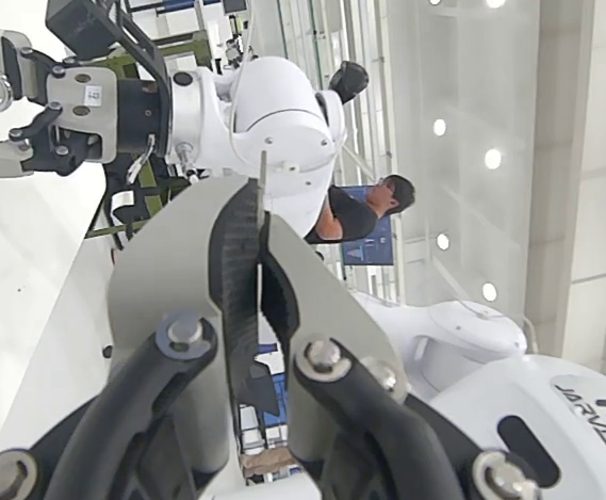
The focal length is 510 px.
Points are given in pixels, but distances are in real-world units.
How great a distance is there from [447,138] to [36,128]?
17.926 feet

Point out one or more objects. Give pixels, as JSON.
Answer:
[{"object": "key", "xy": [262, 189]}]

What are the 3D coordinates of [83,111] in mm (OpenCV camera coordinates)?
(-156, -99, 349)

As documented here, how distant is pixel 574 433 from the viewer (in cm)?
39.5

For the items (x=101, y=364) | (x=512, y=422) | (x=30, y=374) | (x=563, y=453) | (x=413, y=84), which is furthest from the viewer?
(x=413, y=84)

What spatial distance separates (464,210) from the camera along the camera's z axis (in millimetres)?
5449

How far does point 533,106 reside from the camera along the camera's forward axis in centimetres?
424.5

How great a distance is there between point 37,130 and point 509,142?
484.0 centimetres

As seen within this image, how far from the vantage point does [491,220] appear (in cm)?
515.1

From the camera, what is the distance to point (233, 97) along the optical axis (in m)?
0.400

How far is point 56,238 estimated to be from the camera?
55.9cm

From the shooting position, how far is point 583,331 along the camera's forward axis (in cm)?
444.1

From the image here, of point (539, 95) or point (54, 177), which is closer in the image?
point (54, 177)

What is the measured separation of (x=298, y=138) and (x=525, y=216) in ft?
15.446

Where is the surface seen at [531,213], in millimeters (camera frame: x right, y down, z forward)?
(2030, -323, 4602)

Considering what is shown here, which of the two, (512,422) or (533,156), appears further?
(533,156)

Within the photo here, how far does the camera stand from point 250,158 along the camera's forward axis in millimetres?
387

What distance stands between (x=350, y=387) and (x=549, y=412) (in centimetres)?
39.7
